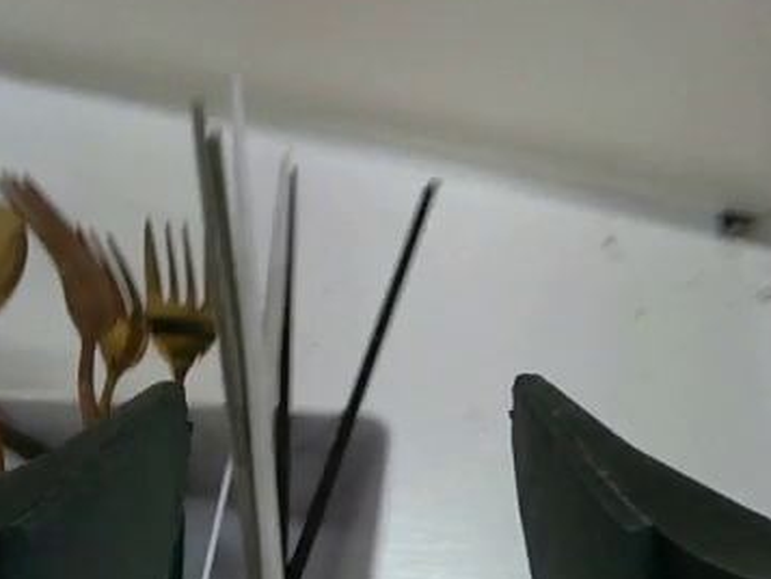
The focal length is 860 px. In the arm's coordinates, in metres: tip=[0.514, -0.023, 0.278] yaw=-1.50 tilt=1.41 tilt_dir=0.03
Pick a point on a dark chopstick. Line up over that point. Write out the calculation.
Dark chopstick: at (296, 562)
Spot straight below the gripper: (263, 574)
Offset right in the image ≈ 0.013 m
Offset up in the image ≈ 0.008 m
Image right, in the arm's axes = (cos(yaw), sin(yaw)) = (cos(-1.50), sin(-1.50)) = (0.071, -0.997)
Image up, in the arm's axes = (-sin(yaw), cos(yaw)) = (0.997, 0.071)
Move = offset right × image right + offset up × image up = 0.013 × (0.071, -0.997) + 0.008 × (0.997, 0.071) = (0.009, -0.012) m
Target = tip + move = (0.514, -0.023) + (0.009, -0.012) = (0.523, -0.035) m
Distance to move = √(0.009² + (-0.012)²) = 0.015 m
Lined up before moving (within 0.02 m)? 0.015 < 0.02, so yes
